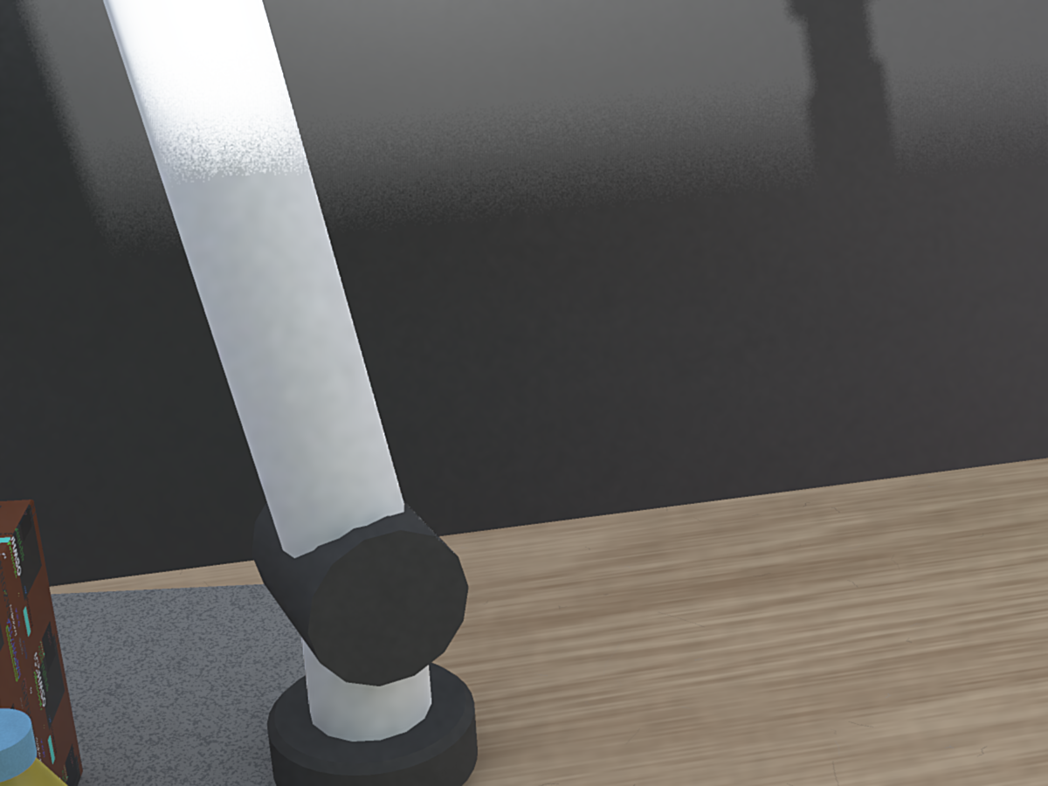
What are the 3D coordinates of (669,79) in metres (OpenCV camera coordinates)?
(0.118, -0.256, 1.310)

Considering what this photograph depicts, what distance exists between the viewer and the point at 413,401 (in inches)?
54.07

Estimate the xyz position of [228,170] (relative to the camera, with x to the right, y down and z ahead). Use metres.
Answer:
(-0.118, -0.089, 0.644)

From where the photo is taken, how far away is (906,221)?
139.7cm

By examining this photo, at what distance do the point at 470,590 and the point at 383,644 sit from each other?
235 mm

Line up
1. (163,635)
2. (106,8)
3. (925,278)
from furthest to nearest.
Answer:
(925,278)
(163,635)
(106,8)

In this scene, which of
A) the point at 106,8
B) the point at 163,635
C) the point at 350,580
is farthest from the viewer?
the point at 163,635

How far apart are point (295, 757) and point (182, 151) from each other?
297 mm

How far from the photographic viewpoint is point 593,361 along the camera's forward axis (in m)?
1.39

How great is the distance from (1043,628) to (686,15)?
0.61 metres

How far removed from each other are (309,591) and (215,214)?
17.5 cm

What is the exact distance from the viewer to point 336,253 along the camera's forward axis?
131.2 centimetres

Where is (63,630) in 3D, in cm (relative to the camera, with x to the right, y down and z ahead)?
(-27.1, 14.0, 94.6)

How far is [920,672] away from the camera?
86.5 cm

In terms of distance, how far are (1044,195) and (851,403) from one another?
248 mm

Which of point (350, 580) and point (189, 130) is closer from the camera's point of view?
point (189, 130)

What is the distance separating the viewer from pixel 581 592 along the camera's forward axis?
3.152ft

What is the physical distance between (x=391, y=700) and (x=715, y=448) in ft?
2.38

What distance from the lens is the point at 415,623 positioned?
74.0 cm

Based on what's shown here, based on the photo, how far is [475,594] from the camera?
0.96 m

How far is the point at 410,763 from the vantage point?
756 millimetres
